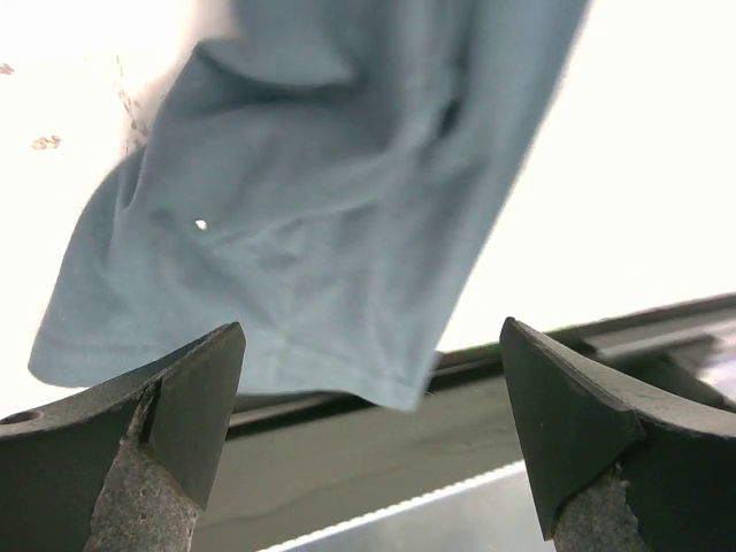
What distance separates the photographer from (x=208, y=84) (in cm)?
18.1

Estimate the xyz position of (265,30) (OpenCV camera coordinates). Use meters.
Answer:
(-0.044, -0.100, 0.180)

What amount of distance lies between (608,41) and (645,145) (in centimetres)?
8.5

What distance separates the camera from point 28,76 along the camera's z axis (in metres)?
0.157

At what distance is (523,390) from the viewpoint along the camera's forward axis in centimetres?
12.6

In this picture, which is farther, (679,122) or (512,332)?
(679,122)

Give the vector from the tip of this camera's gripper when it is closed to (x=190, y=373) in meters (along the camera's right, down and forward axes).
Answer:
(-0.043, 0.004, -0.042)

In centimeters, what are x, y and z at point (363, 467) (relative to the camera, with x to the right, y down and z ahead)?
(-0.8, 14.1, 33.4)

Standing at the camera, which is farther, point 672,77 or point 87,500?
point 672,77

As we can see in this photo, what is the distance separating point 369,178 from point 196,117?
0.086m

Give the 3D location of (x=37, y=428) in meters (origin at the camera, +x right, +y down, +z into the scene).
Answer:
(-0.051, 0.023, 0.068)

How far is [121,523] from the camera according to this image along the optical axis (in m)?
0.080

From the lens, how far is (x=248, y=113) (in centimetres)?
19.2

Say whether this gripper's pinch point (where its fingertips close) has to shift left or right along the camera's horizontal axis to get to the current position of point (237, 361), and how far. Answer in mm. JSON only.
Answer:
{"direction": "left", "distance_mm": 42}

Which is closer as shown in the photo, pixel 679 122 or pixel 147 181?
pixel 147 181

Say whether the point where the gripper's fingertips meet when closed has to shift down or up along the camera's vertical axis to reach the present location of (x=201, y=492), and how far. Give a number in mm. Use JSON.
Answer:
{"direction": "down", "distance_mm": 37}

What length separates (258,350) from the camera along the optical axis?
9.85 inches

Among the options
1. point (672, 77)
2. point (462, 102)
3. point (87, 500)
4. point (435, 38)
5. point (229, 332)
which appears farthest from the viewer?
point (672, 77)

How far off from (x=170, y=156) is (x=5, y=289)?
0.088 m

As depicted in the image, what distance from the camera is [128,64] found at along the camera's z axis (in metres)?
0.167

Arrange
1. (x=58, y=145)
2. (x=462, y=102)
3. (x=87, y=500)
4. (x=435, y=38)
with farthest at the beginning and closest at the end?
1. (x=462, y=102)
2. (x=435, y=38)
3. (x=58, y=145)
4. (x=87, y=500)

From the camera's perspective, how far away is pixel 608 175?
302 millimetres

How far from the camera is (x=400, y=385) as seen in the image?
30.1 centimetres

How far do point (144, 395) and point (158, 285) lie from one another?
0.446 ft

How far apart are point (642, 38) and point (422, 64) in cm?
14.7

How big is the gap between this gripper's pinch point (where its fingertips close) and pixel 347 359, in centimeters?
13.6

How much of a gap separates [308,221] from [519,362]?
13.3 cm
